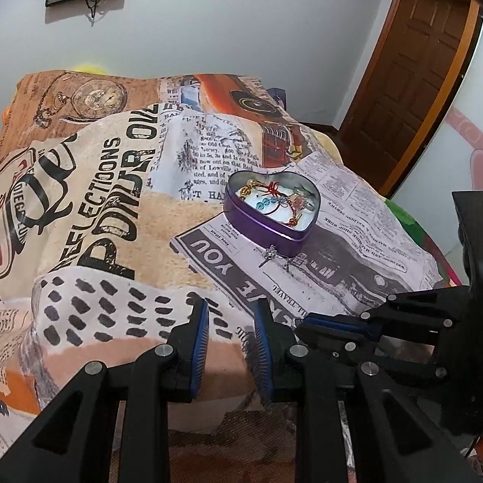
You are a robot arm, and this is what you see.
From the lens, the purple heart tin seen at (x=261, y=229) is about 8.3 in away.
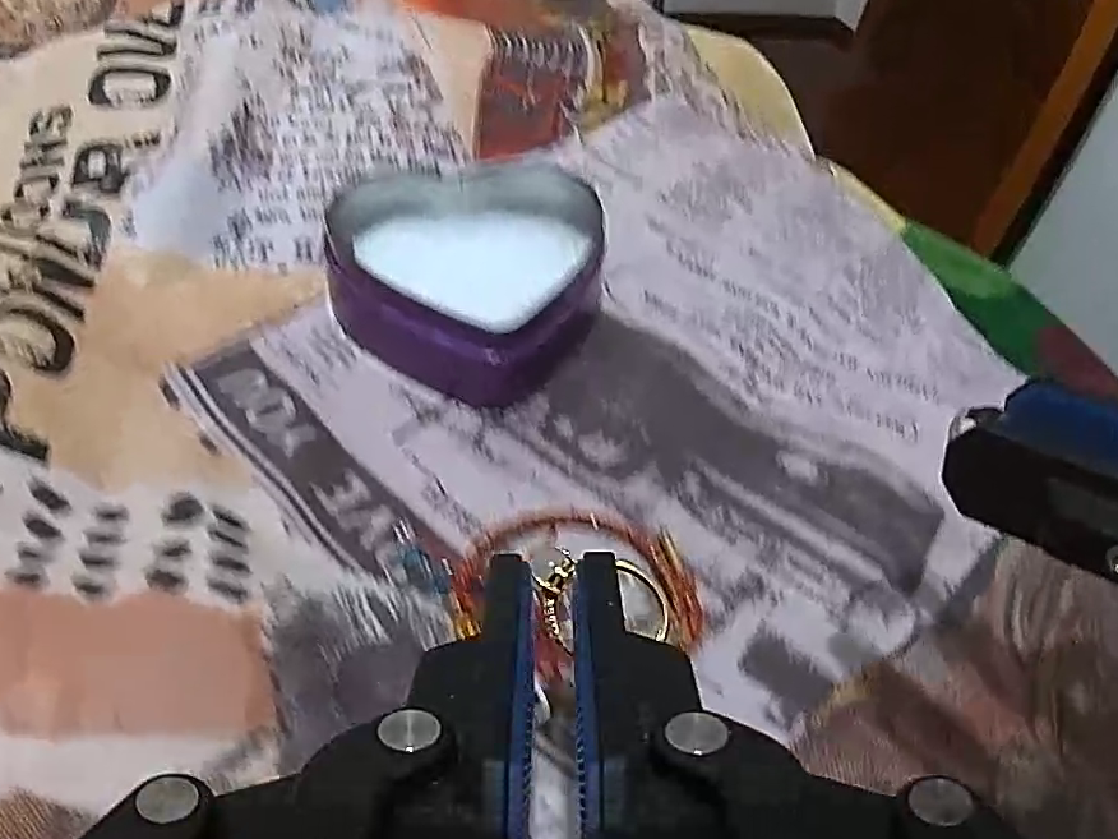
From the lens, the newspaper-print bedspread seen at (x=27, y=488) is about 6.8 in away.
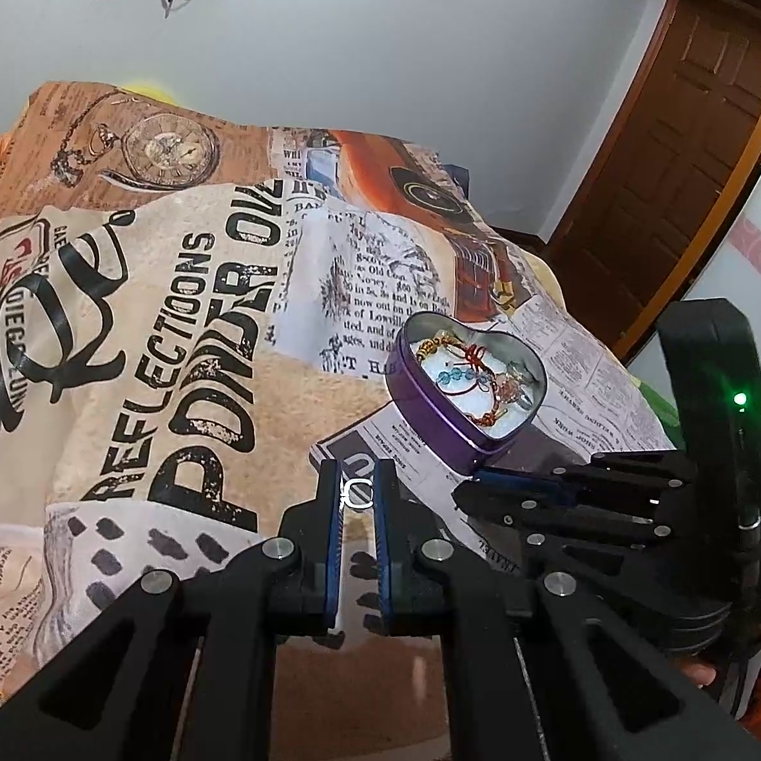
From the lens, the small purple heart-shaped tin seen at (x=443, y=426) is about 8.2 in away.
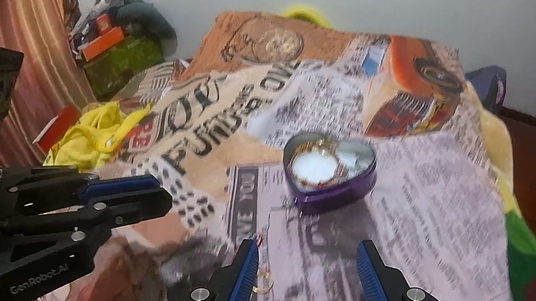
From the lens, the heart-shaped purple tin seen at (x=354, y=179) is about 9.3 in away.
